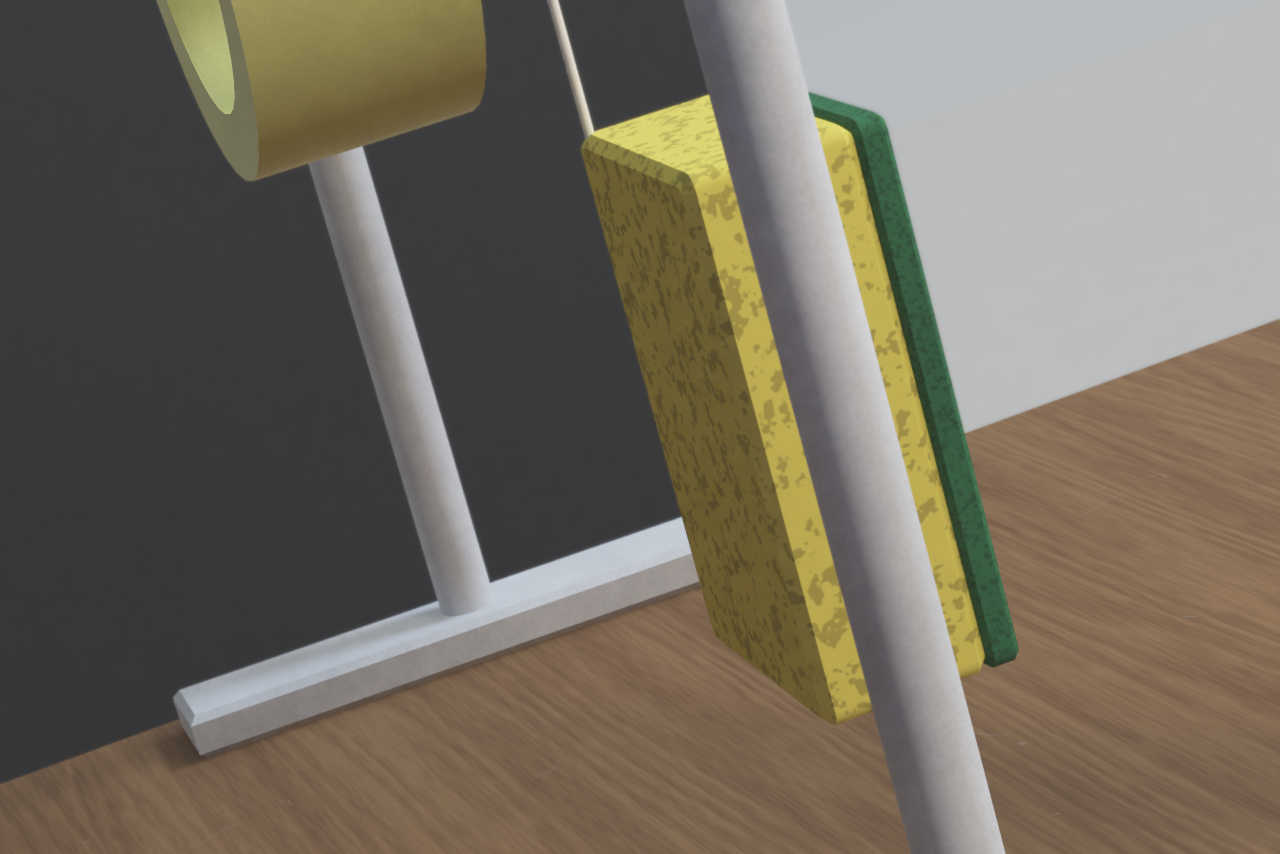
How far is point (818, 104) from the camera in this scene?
649 mm

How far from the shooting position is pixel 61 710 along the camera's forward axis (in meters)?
1.78

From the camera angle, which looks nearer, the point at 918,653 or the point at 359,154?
the point at 918,653

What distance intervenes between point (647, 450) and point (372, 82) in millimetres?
1119

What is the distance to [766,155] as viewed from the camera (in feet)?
1.83

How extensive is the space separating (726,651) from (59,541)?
0.88m

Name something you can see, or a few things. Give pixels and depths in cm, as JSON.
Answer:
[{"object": "sponge", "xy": [748, 406], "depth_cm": 63.1}]

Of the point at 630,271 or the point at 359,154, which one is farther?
the point at 359,154

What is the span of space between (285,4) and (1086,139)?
4062 millimetres

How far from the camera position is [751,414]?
24.86 inches

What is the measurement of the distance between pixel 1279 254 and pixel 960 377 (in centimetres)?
39.1

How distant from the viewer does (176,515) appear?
1.78 meters

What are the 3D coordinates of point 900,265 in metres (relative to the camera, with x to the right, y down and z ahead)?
(0.044, -0.027, 0.634)

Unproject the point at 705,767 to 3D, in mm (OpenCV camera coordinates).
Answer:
(15, 78, 865)

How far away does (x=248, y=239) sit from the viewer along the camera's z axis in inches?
69.70

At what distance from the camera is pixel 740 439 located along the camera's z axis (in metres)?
0.64

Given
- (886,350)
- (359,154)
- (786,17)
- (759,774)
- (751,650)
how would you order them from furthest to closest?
1. (359,154)
2. (759,774)
3. (751,650)
4. (886,350)
5. (786,17)

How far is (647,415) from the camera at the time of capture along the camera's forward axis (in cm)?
185.0
